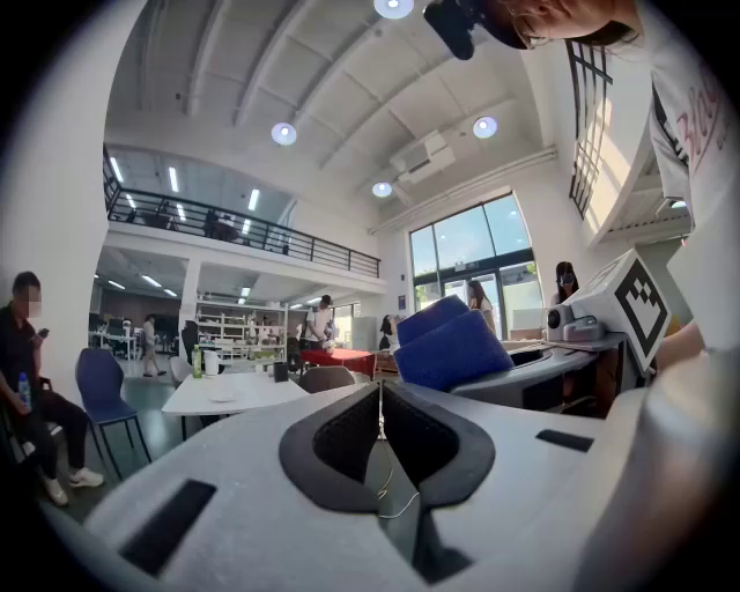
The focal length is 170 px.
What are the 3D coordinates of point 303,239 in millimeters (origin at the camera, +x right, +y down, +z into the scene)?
(-2041, -1569, 4591)

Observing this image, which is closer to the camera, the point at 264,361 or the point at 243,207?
the point at 264,361

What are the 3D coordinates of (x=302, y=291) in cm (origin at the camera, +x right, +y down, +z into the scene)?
(-242.9, -12.2, 550.6)

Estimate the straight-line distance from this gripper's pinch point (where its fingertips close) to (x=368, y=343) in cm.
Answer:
613.7

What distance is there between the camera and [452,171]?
14.331 ft

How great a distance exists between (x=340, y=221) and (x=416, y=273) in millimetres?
3144

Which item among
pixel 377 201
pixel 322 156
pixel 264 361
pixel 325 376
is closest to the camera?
pixel 325 376

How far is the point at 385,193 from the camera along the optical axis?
4670mm

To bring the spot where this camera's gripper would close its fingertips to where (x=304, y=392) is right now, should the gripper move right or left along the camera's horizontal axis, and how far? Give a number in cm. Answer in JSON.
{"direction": "left", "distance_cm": 40.3}

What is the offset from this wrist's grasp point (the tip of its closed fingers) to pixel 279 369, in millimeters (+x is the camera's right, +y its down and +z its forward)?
(-634, 424, 890)

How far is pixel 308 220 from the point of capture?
4.82m

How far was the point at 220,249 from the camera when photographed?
280.3 centimetres

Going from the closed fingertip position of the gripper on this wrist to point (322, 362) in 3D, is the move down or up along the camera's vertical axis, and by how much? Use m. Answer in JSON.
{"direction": "down", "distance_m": 0.884}

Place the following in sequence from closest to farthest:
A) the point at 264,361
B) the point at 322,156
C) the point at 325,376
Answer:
the point at 325,376
the point at 264,361
the point at 322,156

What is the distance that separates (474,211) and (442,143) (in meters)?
2.06

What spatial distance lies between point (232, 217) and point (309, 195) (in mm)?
2274

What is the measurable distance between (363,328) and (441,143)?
19.594 ft

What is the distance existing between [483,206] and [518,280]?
2.30 metres

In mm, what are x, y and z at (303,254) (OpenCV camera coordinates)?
(-2004, -1125, 4561)

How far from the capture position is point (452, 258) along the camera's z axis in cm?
480.4

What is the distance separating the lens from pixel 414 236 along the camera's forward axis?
19.334 feet

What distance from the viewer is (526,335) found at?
256.6 centimetres

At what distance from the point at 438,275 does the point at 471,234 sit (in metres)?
1.52

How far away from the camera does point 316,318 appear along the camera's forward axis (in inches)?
128.26

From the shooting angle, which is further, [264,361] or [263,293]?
[263,293]

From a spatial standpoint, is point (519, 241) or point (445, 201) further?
point (445, 201)

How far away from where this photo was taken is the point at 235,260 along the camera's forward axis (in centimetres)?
307.5
